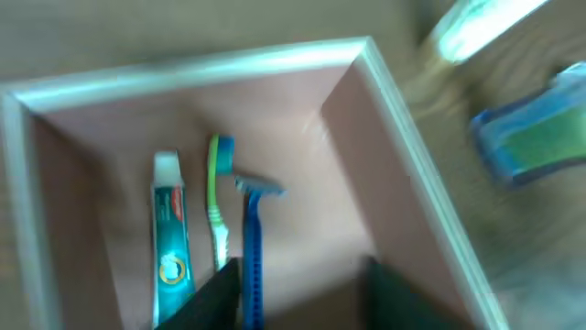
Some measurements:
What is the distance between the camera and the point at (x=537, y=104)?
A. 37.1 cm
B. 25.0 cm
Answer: B.
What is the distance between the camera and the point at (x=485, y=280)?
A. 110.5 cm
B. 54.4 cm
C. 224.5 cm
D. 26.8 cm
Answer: D.
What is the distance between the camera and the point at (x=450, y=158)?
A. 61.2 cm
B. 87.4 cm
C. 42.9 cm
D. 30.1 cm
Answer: D.
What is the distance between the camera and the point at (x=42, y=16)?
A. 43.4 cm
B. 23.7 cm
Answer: B.
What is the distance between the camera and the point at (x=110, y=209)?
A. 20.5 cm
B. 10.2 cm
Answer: A.
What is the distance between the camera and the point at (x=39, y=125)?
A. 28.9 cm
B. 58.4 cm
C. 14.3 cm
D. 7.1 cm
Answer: C.
